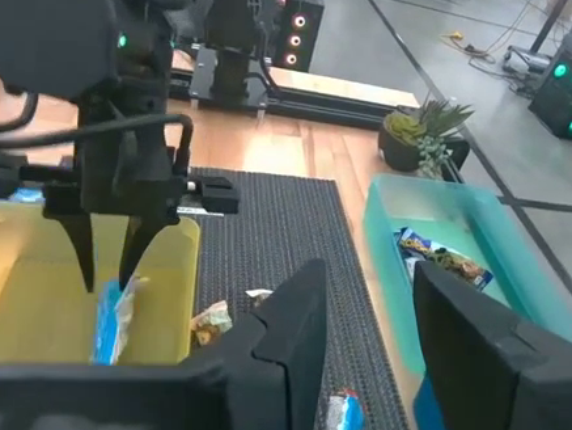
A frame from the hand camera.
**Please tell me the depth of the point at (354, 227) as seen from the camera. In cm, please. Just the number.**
55.7

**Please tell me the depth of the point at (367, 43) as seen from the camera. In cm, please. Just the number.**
349.3

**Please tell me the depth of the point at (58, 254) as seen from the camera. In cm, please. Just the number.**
42.7

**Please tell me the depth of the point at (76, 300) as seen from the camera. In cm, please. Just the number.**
40.5

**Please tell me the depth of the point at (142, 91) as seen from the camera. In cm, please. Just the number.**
28.1

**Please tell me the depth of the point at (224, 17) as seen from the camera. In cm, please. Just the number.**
61.0

